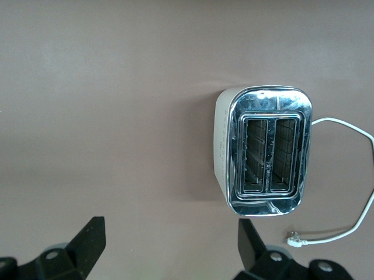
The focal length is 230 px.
Checking: how far is the toaster @ <266, 152> from my camera right now?
(A) 266 mm
(B) 413 mm
(C) 171 mm
B
What depth does the camera see point <322, 25> at?
(A) 535 mm
(B) 1137 mm
A
Of point <94, 105> and point <270, 222>, is the latter farther from the camera?
(A) No
(B) Yes
B
